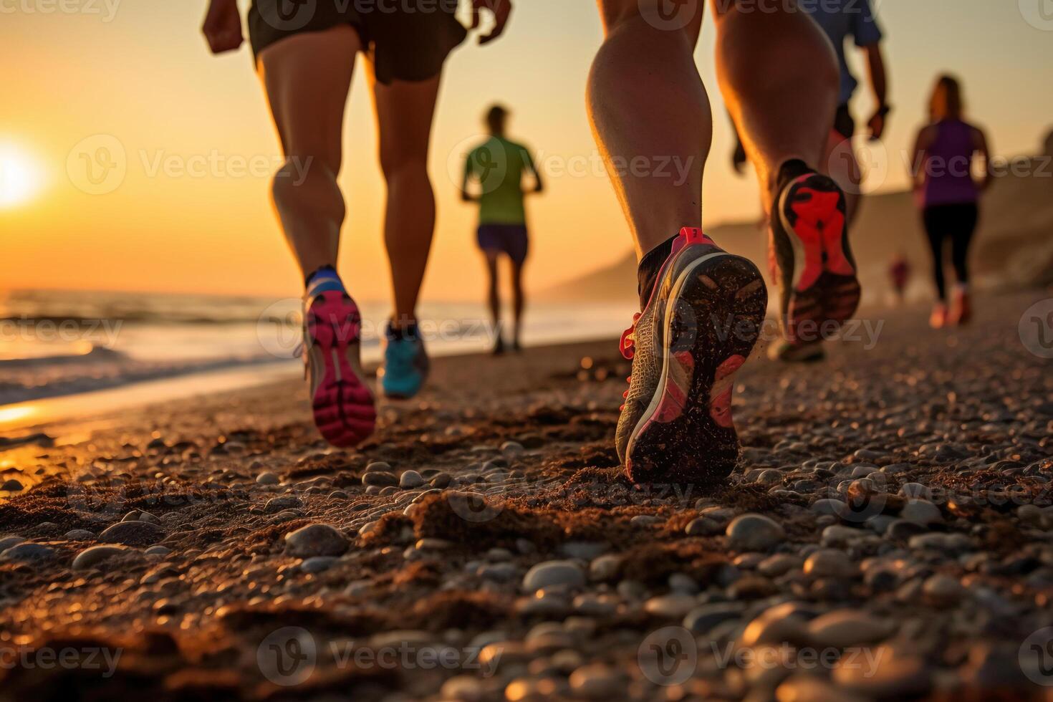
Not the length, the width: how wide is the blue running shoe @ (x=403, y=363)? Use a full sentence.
The width across the blue running shoe @ (x=403, y=363) works out to 9 centimeters.
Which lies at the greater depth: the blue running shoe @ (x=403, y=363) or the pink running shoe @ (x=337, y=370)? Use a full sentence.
Depth comparison of the blue running shoe @ (x=403, y=363) and the pink running shoe @ (x=337, y=370): the farther is the blue running shoe.
